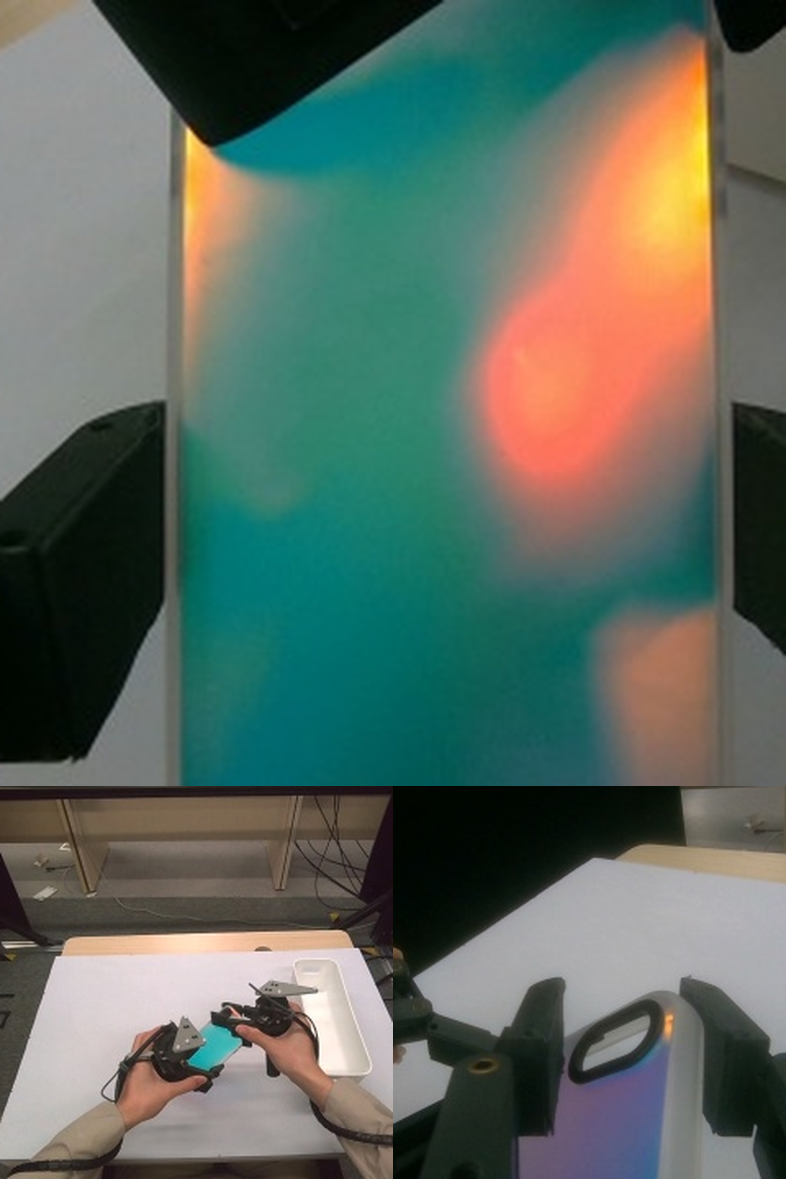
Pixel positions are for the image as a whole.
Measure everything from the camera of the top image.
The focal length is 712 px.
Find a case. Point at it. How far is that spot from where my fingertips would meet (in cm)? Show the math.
Where the fingertips would meet: at (447, 433), depth ≈ 11.2 cm
Case: at (443, 427), depth ≈ 7.7 cm
Ahead = object depth - fingertip depth = 7.7 - 11.2 = -3.5 cm
Right of the fingertips ≈ -0.4 cm
Down from the fingertips ≈ -0.3 cm
Distance = sqrt(ahead^2 + right^2 + down^2) = sqrt((-3.5)^2 + (-0.4)^2 + (-0.3)^2) = 3.5 cm
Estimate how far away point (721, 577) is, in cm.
7.8
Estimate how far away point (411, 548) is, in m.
0.077
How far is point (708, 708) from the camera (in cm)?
7.9
